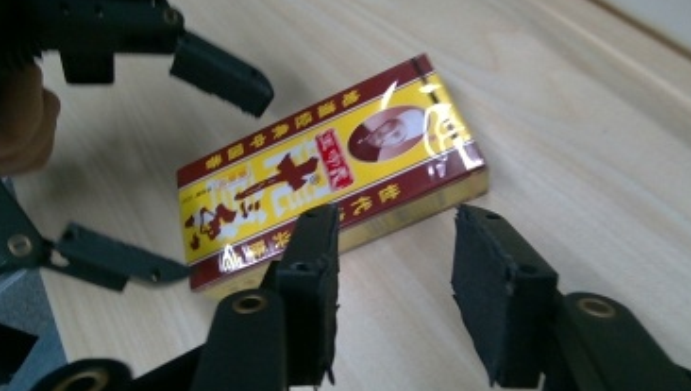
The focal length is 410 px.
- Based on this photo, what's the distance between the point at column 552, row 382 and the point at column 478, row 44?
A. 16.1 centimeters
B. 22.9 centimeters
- A.
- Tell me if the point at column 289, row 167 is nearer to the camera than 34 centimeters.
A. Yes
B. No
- A.
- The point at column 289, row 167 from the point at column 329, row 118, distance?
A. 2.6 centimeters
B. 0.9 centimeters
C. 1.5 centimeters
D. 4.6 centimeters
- A.
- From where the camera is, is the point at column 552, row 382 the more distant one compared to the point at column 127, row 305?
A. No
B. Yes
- A.
